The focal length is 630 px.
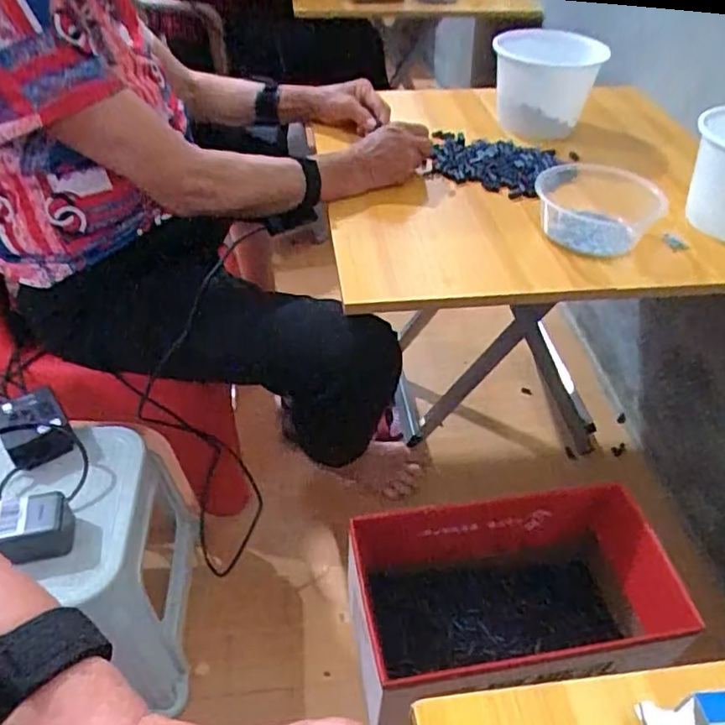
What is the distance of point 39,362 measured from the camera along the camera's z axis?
91.1cm

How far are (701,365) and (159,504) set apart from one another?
3.075 feet

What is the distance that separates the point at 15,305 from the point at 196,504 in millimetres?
410

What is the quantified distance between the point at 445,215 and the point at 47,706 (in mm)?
787

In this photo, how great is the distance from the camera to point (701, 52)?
1.063 m

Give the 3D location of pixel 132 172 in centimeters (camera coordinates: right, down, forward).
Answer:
(-27.7, -22.9, 76.1)

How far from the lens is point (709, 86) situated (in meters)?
1.101

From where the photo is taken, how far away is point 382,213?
0.883 meters

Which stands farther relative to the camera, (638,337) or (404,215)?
(638,337)

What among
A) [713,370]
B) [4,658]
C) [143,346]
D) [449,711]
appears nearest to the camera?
[4,658]

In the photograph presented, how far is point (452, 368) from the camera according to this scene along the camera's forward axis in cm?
145.3

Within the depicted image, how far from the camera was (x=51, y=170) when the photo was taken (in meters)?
0.782

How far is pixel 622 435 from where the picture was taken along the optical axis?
1.256m

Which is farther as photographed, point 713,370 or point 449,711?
point 713,370

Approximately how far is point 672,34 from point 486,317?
1.895ft

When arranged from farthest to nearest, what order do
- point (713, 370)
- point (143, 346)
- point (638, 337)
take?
point (638, 337) > point (713, 370) > point (143, 346)

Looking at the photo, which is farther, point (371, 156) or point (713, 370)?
point (713, 370)

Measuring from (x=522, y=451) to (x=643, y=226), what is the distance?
584 millimetres

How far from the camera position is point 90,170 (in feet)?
2.551

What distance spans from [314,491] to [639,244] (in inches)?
26.84

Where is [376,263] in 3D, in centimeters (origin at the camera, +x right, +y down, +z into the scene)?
(2.0, -14.7, 93.5)

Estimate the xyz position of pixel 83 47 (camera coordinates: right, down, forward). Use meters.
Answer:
(-0.296, -0.335, 0.671)

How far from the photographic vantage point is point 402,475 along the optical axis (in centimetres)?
110.8
